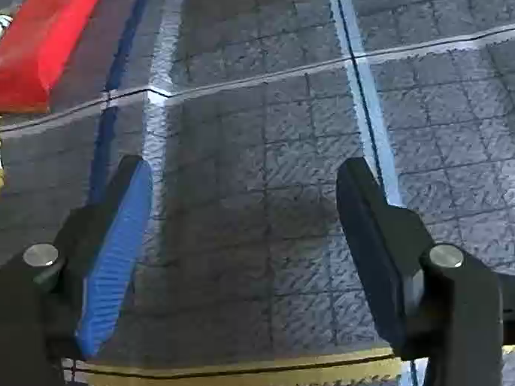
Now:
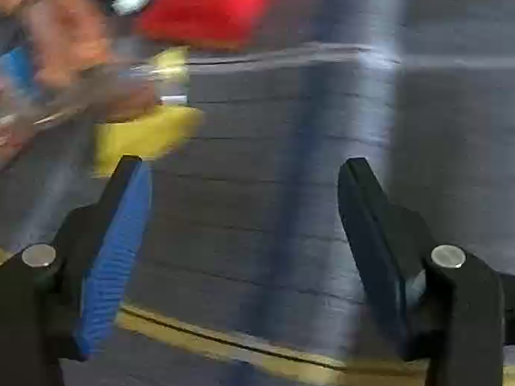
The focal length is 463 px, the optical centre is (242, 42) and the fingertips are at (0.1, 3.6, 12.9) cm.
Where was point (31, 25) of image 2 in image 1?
out of view
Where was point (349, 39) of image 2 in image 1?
[135, 83]
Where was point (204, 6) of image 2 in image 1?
[13, 75]
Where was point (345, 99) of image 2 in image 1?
[131, 138]
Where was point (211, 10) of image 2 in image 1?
[19, 78]
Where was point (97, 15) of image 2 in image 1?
out of view
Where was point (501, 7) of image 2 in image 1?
[271, 26]
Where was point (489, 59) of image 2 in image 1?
[259, 77]
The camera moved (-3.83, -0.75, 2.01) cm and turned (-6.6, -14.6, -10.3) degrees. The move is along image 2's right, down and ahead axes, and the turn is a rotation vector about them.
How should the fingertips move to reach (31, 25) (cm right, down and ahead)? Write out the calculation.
Match in image 1: out of view, so can't triangulate
Estimated depth: about 24.2 cm
Right of the camera: about -11.9 cm
Down from the camera: about -1.0 cm
From the fingertips = (right, down, depth) - fingertips = (-11.9, -1.0, 24.2) - (0.1, 3.6, 12.9) = (-12.0, -4.6, 11.3) cm
Would the fingertips close on that exact spot? no
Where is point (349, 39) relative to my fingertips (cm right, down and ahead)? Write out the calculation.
Match in image 1: (135, 83)
Lens distortion: small
With the camera's turn undone = (135, 83) rotated by (6.6, 14.6, 10.3) degrees = (254, 20)
Parallax in x = 254 - 349 = -95 px
Pixels from centre = 254 - 242 = 12 px
Depth = (focal length * move right - pixels from centre * move ahead) / parallax = (463 * (-3.83) - 12 * 2.01) / (-95) = (-1773.29 - 24.12) / (-95) = -1797.41 / (-95) = 18.9 cm
Right of the camera: about 4.5 cm
Down from the camera: about -0.1 cm
From the fingertips = (right, down, depth) - fingertips = (4.5, -0.1, 18.9) - (0.1, 3.6, 12.9) = (4.4, -3.7, 6.0) cm
Would the fingertips close on that exact spot? no
